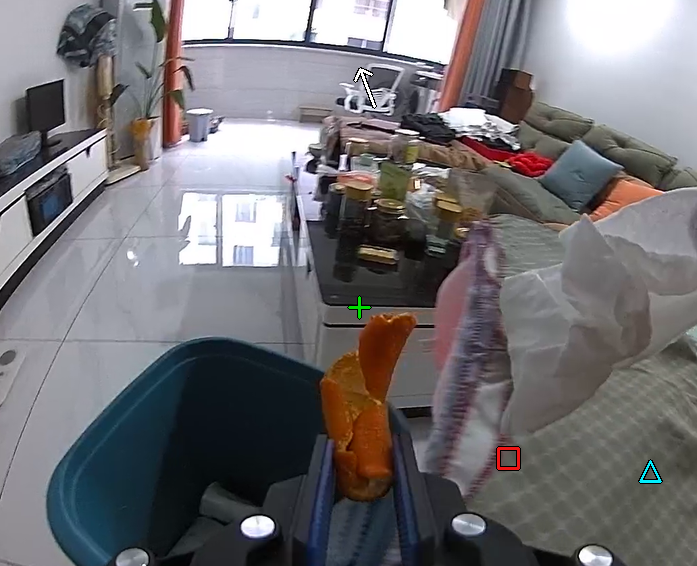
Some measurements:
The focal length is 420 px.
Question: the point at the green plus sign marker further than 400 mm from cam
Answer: yes

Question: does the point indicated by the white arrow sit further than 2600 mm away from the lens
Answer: yes

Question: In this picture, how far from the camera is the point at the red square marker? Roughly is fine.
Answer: 160 mm

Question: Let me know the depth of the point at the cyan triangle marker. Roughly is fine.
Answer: 159 mm

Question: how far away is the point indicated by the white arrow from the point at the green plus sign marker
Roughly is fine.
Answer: 4115 mm

